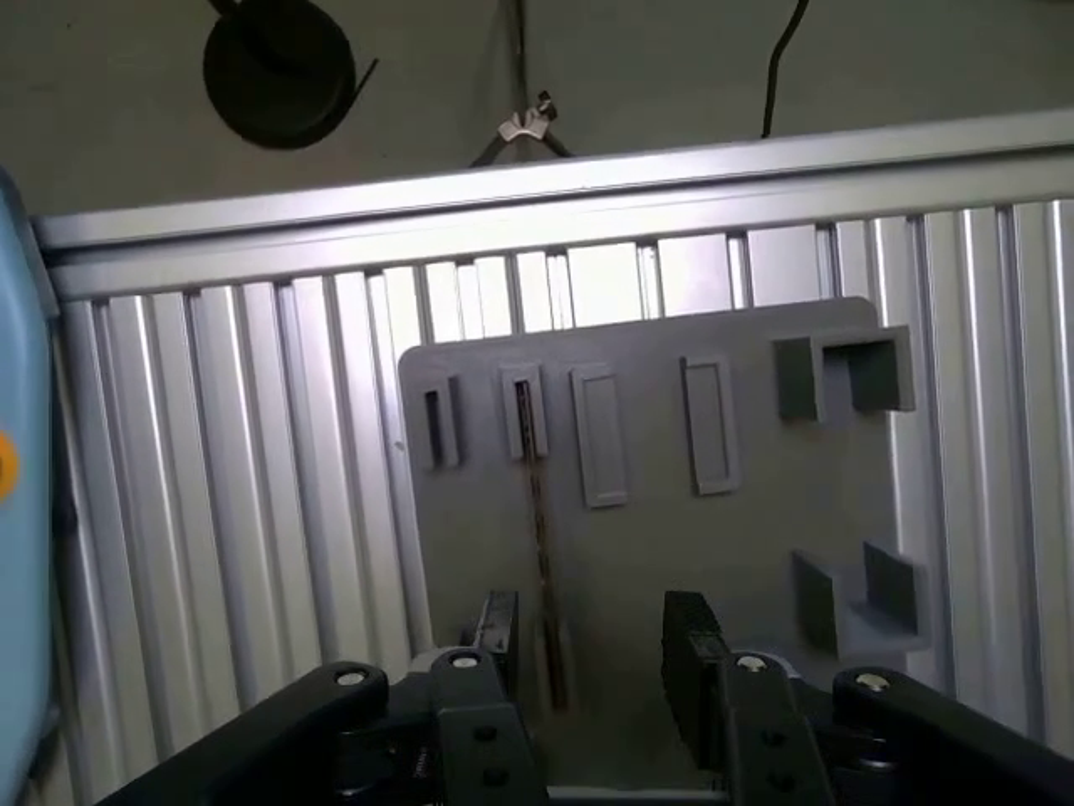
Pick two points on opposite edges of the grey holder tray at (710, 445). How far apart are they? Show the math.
Real size ≈ 20.5 cm
Opposite edges: (427, 581), (893, 528)
Apparent size = √((893 − 427)² + (581 − 528)²) = 469 px
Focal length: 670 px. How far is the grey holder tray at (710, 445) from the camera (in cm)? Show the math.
Depth = focal length × real size / apparent size = 670 × 20.5 / 469 = 29.3 cm
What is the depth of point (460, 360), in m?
0.279
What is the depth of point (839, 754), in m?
0.105
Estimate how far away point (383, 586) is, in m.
0.293
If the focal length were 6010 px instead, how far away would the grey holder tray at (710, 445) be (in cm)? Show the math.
Depth = focal length × real size / apparent size = 6010 × 20.5 / 469 = 262.7 cm
